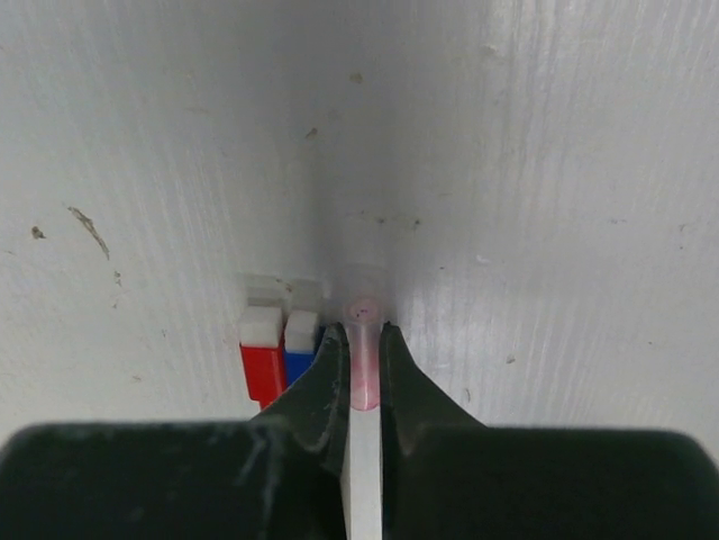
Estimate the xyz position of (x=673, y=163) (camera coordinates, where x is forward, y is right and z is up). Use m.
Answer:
(0.113, 0.075, 0.025)

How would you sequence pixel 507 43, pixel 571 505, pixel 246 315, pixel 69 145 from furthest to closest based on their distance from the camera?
pixel 246 315, pixel 69 145, pixel 507 43, pixel 571 505

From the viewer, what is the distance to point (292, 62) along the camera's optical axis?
0.353ft

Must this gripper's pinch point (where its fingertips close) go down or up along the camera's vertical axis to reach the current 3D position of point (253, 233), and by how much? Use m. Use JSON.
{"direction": "up", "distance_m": 0.029}

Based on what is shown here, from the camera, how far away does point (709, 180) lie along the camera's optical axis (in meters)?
0.115

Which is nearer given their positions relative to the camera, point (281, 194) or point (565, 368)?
point (281, 194)

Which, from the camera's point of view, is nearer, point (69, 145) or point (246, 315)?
point (69, 145)

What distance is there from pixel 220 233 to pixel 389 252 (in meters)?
0.047

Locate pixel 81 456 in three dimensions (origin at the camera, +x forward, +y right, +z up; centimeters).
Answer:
(3.4, -1.9, -1.3)

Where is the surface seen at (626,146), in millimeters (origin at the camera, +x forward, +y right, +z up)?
(112, 63, 29)

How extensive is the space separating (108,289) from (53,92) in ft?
0.193

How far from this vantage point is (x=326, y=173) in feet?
0.401

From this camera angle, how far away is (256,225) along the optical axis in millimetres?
132

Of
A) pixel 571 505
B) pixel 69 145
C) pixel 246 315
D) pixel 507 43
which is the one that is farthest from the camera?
pixel 246 315

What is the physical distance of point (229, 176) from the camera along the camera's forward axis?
0.409 feet

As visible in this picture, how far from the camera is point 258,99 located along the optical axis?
0.370 feet

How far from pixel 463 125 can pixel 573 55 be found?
2.7 cm

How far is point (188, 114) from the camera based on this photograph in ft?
0.381

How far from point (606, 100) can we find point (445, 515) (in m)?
0.104

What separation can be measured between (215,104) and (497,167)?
0.225 feet

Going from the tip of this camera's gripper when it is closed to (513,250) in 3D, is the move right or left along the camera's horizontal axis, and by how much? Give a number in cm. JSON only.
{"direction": "right", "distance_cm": 3.9}

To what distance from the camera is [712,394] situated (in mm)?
156

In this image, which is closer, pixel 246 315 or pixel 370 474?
pixel 370 474

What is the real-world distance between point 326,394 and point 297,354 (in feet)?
0.185

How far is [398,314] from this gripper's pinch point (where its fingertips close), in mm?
11

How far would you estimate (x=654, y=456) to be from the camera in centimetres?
3.3

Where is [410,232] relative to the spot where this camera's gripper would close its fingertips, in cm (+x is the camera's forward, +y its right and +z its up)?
(-1.9, 1.1, 2.9)
